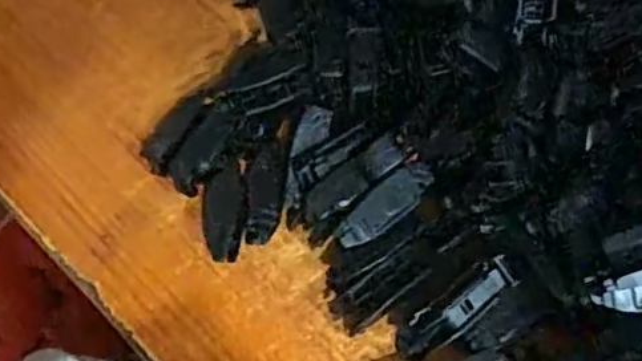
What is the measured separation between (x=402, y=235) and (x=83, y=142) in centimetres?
17.3

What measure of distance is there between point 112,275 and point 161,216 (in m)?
0.037

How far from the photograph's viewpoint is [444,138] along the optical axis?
322 mm

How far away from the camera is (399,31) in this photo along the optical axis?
1.173ft

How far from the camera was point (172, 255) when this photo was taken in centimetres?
34.8

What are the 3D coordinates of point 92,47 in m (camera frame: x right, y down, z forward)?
(-0.125, -0.073, 0.408)

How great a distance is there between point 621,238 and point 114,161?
0.787 ft

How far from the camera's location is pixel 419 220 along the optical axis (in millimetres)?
322

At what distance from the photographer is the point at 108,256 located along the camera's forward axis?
1.136ft

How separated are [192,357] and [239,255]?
51mm

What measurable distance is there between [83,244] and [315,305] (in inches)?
4.48

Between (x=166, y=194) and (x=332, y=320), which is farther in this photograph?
(x=166, y=194)

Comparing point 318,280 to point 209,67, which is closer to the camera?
point 318,280

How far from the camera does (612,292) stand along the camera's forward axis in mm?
267

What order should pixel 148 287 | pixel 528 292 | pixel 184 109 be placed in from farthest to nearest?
pixel 184 109 → pixel 148 287 → pixel 528 292

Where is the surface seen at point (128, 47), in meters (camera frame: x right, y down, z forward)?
(-0.106, -0.073, 0.408)

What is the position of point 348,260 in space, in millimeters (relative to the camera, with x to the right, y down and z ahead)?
(12, 35, 325)

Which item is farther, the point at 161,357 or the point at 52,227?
the point at 52,227

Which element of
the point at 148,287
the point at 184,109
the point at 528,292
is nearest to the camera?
the point at 528,292

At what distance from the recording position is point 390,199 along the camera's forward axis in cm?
32.2

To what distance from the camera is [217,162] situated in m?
0.364

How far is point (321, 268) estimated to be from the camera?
1.123ft

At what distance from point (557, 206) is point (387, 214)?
0.071 meters
